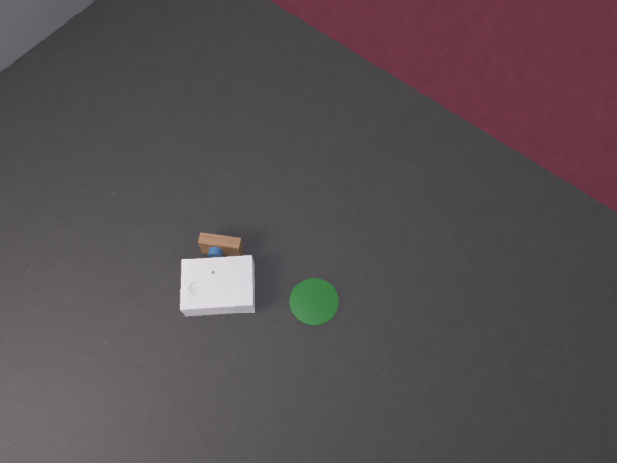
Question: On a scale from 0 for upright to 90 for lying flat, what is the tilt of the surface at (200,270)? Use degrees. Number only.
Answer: 90

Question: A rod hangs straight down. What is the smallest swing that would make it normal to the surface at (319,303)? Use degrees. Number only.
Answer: 0

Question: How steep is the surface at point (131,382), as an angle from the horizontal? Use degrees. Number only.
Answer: 0

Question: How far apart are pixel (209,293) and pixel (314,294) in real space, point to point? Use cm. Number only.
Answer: 20

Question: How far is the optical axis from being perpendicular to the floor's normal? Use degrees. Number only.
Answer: 65

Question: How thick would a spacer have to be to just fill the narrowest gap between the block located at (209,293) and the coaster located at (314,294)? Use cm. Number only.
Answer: 7

